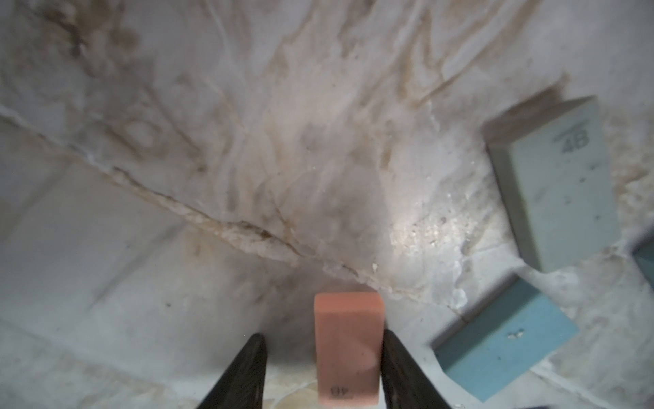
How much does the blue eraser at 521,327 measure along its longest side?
Around 4.4 centimetres
